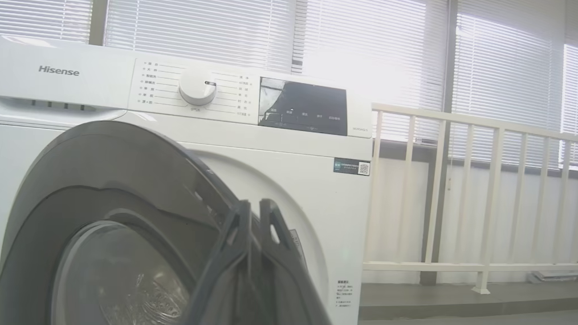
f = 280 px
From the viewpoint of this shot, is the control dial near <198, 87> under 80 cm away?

yes

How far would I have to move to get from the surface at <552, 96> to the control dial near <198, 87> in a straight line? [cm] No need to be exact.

~211 cm

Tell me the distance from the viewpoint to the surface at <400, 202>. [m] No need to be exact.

~1.52 m

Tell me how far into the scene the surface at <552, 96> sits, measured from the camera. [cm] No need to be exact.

~170 cm

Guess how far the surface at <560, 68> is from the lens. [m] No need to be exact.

~1.71 m

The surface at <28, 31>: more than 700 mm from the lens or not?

yes

